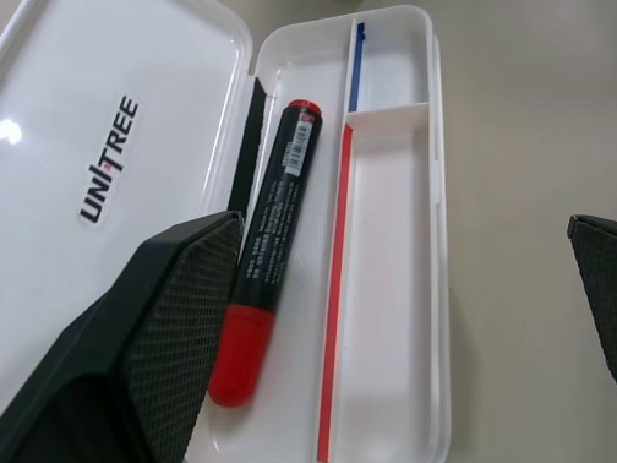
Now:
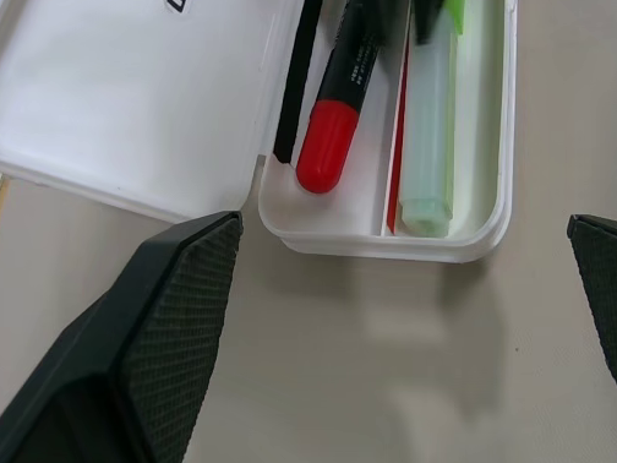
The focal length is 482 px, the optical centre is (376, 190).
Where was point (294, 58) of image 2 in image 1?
hidden
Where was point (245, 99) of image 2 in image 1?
hidden
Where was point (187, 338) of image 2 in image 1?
on the gripper
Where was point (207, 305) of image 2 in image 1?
on the gripper
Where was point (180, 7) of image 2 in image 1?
[95, 218]
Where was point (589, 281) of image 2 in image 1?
on the gripper
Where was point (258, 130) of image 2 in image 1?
hidden
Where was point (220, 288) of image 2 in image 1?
on the gripper
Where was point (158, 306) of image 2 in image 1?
on the gripper
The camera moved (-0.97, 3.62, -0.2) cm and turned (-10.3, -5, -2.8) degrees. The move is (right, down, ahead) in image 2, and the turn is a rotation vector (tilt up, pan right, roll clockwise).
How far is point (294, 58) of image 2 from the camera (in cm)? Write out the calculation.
Match in image 1: hidden, so can't triangulate
Depth ≈ 17.3 cm
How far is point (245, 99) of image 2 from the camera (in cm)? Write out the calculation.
Match in image 1: hidden, so can't triangulate
Depth ≈ 16.6 cm
